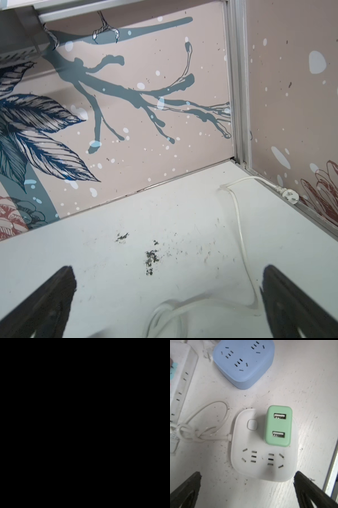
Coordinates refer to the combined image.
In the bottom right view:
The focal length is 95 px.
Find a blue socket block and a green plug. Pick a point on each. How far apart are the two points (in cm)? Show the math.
Blue socket block: at (244, 362), depth: about 16.6 cm
Green plug: at (277, 425), depth: about 9.8 cm
Gap in the image plane: about 10.9 cm
Depth gap = 16.6 - 9.8 = 6.8 cm
Distance = sqrt(gap in the image plane^2 + depth gap^2) = sqrt(10.9^2 + 6.8^2) = 12.8 cm
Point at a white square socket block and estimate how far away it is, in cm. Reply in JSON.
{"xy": [264, 471], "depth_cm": 13.6}
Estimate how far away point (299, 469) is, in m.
0.157
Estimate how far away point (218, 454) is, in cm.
17.9
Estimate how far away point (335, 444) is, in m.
0.155
